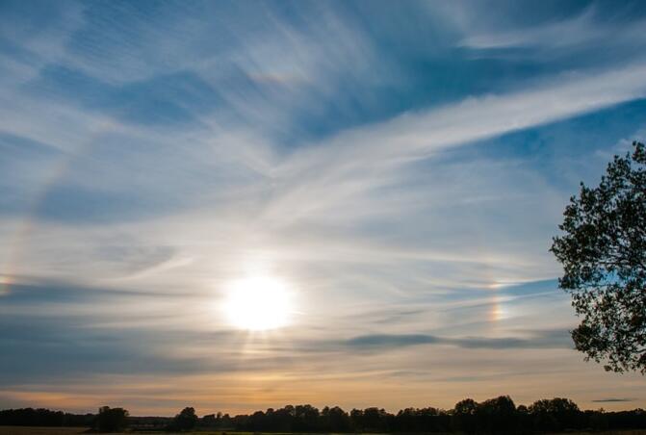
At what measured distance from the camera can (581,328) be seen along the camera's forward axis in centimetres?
3503

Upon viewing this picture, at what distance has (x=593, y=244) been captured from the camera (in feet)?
114

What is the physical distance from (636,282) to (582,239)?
13.0 ft

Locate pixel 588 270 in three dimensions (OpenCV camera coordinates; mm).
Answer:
(17024, 3423, 35062)

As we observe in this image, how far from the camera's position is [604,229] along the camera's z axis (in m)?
34.1

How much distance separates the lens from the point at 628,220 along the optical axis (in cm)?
3322

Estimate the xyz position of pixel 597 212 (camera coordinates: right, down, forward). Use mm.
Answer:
(17282, -334, 34469)

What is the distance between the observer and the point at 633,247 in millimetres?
33344

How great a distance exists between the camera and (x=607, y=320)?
34.1m

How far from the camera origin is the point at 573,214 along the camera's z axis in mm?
35281

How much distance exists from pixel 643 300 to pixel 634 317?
43.7 inches

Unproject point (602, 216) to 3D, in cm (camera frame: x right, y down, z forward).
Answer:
(1751, -9, 3431)

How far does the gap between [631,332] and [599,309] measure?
216 centimetres

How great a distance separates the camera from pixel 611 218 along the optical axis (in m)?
33.9

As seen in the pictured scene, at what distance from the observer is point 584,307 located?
35031 millimetres
